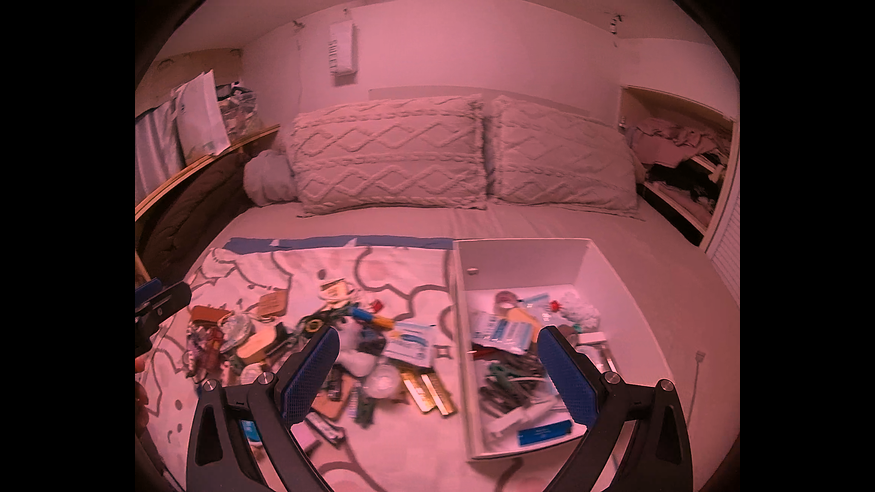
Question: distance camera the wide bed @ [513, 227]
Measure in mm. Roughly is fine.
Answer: around 642 millimeters

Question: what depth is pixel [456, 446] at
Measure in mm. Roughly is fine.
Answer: around 225 millimeters

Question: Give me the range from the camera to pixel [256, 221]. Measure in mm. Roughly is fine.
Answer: around 676 millimeters

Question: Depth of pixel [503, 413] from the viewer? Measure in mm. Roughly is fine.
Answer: around 246 millimeters

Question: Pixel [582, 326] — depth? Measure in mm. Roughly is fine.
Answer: around 332 millimeters

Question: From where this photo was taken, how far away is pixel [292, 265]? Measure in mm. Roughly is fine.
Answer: around 468 millimeters

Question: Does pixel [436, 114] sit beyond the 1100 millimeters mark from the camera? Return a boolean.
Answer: false

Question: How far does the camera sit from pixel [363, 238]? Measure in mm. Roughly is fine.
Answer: around 552 millimeters

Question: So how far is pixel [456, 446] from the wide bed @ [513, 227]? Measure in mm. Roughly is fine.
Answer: around 564 millimeters

